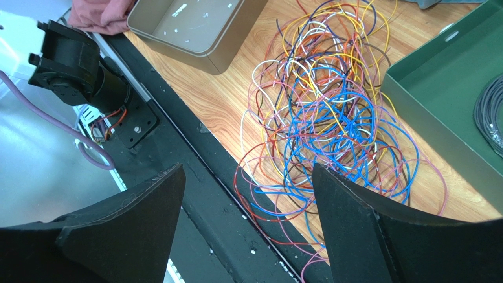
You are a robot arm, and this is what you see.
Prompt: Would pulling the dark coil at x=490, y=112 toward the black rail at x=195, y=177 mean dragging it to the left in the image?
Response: Yes

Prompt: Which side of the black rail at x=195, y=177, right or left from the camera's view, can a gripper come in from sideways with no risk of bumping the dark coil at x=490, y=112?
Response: Left

